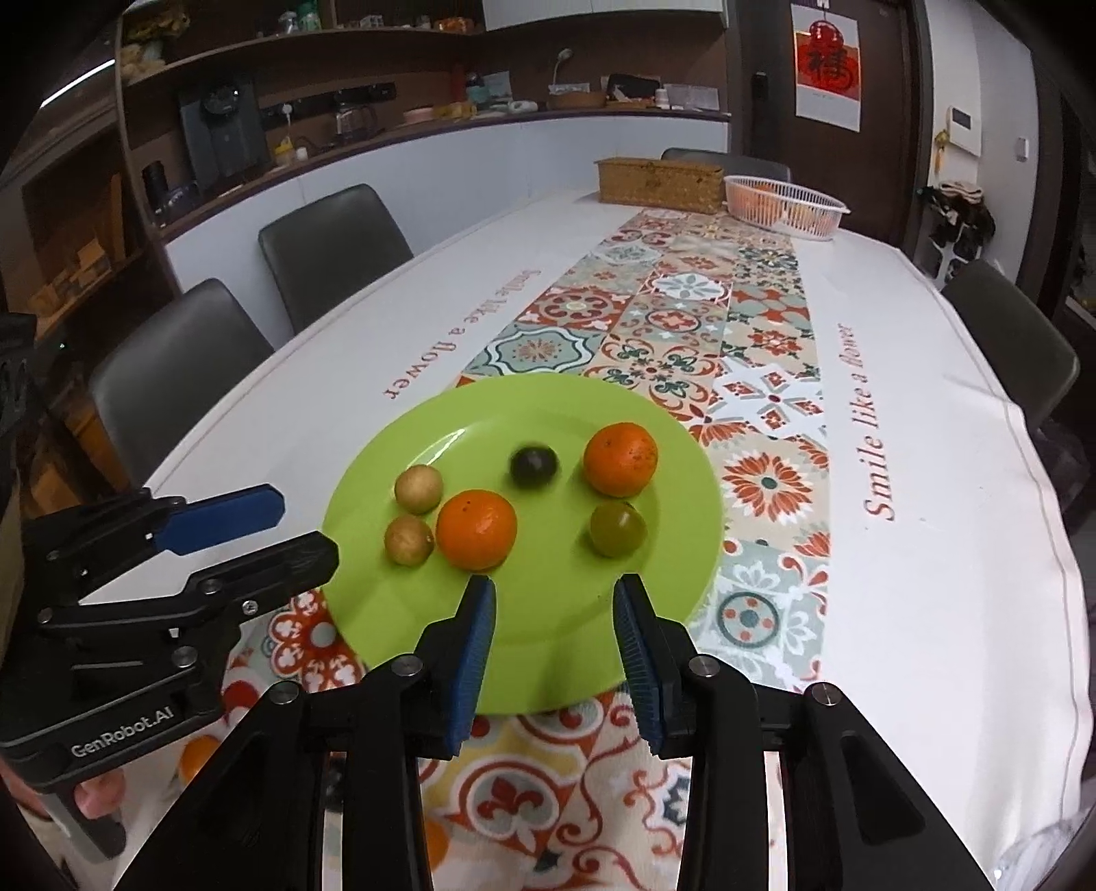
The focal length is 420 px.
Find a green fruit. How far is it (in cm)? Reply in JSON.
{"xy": [618, 530], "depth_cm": 19.3}
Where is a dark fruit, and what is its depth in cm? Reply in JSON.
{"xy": [534, 465], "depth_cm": 22.8}
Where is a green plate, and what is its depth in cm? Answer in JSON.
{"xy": [553, 651], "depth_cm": 16.9}
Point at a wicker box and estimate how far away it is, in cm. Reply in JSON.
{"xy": [629, 181], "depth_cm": 70.7}
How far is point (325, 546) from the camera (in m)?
0.121
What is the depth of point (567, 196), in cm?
85.3
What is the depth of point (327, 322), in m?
0.474
